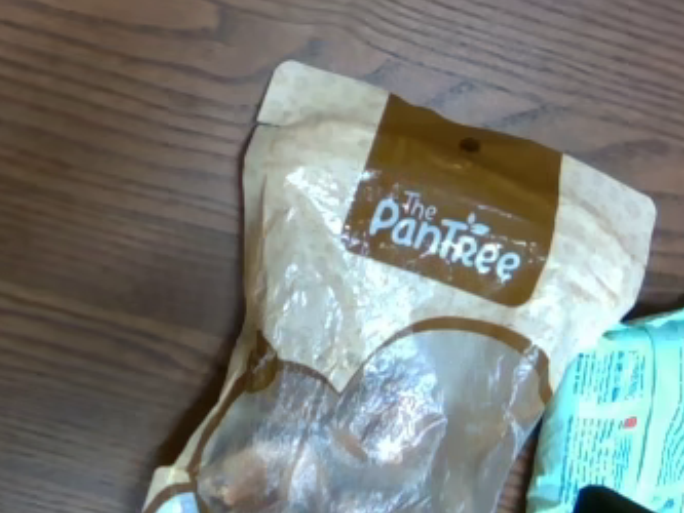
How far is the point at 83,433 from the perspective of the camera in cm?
25.6

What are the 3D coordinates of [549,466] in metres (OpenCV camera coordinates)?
(0.082, 0.085, 0.279)

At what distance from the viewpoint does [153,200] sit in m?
0.252

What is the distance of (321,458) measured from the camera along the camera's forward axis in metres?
0.242

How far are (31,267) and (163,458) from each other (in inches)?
3.70

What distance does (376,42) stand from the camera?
26.2cm

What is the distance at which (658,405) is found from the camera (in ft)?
0.896

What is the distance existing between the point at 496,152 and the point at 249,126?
9.2 cm

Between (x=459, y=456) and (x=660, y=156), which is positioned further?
(x=660, y=156)

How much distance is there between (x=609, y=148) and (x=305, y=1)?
0.441 ft

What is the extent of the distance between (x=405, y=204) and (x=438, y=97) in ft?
0.179

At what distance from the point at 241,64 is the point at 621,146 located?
0.155 meters

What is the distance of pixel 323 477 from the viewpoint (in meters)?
0.243

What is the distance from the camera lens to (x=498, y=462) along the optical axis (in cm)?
25.4

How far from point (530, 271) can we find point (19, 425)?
0.204 meters

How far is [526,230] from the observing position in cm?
24.4

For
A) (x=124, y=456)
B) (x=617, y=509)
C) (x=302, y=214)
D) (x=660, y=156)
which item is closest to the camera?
(x=617, y=509)

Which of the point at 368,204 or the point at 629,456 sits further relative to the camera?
the point at 629,456

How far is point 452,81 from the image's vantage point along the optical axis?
27.0 centimetres

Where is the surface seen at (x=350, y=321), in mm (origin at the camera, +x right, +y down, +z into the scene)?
(2, 23, 240)

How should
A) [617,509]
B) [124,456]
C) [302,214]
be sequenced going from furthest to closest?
1. [124,456]
2. [302,214]
3. [617,509]

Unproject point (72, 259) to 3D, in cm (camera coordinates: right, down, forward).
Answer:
(-10.5, 0.1, 24.8)

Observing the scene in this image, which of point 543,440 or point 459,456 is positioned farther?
point 543,440
